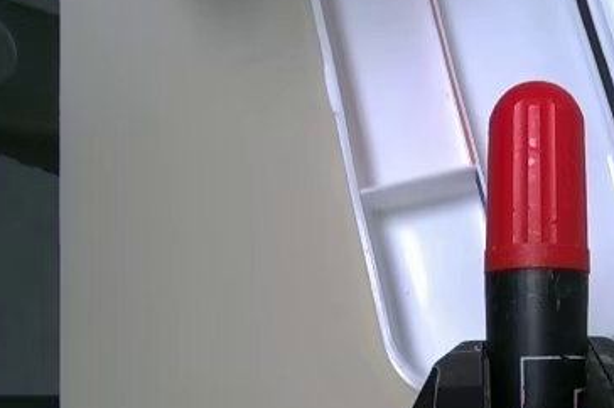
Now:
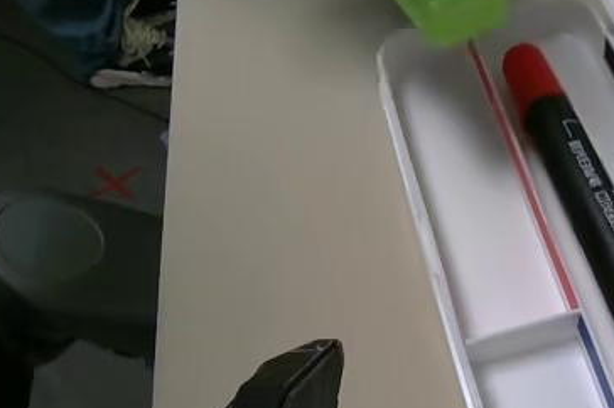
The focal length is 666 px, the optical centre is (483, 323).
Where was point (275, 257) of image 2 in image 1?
[179, 89]
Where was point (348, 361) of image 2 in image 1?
[251, 202]
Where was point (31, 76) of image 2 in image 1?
out of view
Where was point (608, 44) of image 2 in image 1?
out of view
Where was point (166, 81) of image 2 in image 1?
out of view
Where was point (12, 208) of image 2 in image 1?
out of view
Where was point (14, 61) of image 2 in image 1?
out of view
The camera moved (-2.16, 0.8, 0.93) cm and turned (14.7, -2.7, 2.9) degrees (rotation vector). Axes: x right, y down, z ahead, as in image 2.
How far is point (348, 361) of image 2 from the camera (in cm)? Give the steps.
Same point in image 1: (251, 202)
Lens distortion: small
Without the rotation = (251, 202) rotated by (-14.7, 2.7, -2.9) degrees = (287, 386)
Parallax in x = 287 − 348 = -61 px
Pixels from centre = 287 − 483 = -196 px
Depth = (focal length × move right − pixels from centre × move ahead) / parallax = (666 × (-2.16) − (-196) × 0.93) / (-61) = (-1438.56 − (-182.28)) / (-61) = -1256.28 / (-61) = 20.6 cm
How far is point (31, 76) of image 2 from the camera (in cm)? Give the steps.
Same point in image 1: out of view, so can't triangulate
Estimated depth ≈ 136.7 cm
